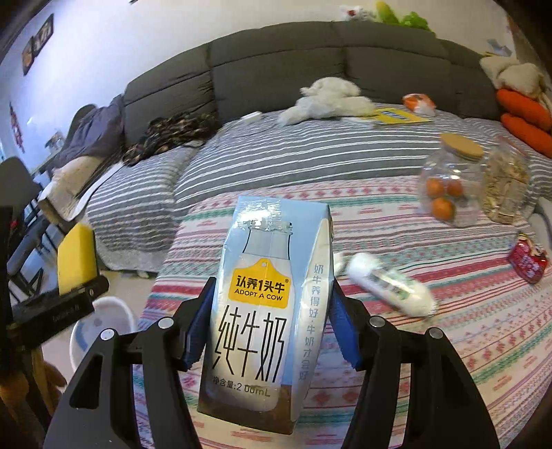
> How far off is the spot at pixel (x=371, y=271) from the spot at pixel (x=256, y=55) (m)?
I'd say 0.931 m.
> Point to the grey sofa.
(x=293, y=69)
